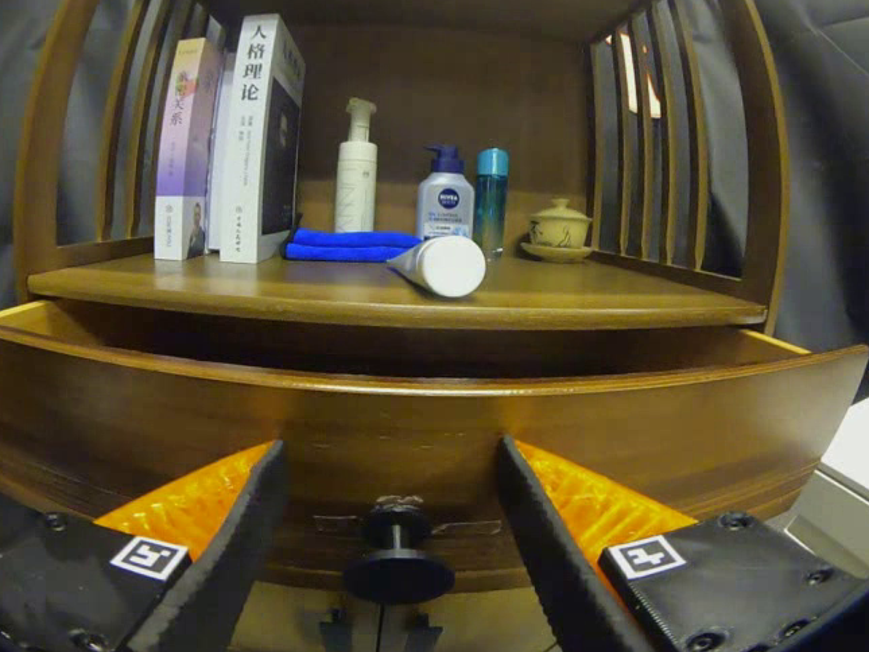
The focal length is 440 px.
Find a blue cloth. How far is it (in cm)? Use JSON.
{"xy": [364, 239], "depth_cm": 41.4}
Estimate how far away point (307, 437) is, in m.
0.139
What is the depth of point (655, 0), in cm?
34.8
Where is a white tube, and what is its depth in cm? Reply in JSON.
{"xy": [441, 262], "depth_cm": 24.8}
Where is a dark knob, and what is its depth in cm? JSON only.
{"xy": [399, 575], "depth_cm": 10.3}
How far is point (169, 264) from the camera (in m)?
0.329
